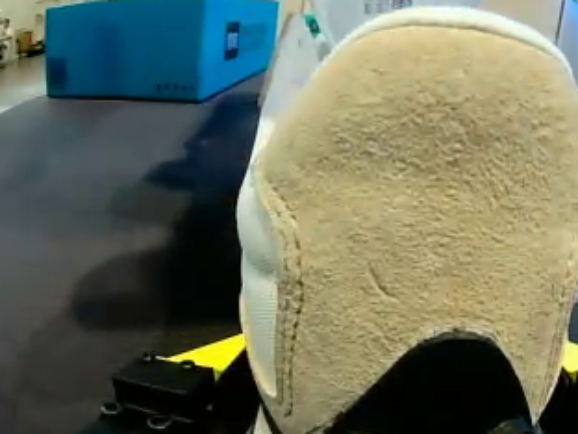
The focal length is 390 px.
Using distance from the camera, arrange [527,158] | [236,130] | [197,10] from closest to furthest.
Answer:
[527,158], [236,130], [197,10]

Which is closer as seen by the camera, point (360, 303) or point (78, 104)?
point (360, 303)

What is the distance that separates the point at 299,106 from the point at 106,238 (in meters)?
0.19

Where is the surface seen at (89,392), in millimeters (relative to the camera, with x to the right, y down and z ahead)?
(-80, 65, 125)

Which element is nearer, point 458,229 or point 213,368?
point 458,229

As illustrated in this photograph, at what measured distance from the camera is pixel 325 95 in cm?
5.9

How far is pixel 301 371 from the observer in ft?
0.22

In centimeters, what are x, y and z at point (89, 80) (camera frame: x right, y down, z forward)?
(-30.7, -18.5, 50.2)

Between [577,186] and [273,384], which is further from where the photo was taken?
[273,384]

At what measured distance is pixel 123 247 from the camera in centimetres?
20.8

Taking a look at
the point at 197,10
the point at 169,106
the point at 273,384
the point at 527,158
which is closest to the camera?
the point at 527,158

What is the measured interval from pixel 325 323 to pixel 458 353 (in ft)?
0.08

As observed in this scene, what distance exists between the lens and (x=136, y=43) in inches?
18.11

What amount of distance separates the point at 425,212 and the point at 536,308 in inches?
1.07

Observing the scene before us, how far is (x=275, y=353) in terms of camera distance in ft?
0.23

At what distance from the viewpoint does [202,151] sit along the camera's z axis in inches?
13.35

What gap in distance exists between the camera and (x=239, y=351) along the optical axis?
100mm

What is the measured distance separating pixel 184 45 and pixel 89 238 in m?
0.33

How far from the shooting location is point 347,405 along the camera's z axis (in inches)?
2.57

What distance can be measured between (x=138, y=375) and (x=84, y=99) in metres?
0.55

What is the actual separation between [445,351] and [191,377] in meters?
0.05

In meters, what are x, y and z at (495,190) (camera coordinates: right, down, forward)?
(0.031, -0.004, 0.054)

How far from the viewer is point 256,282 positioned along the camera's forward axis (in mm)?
74
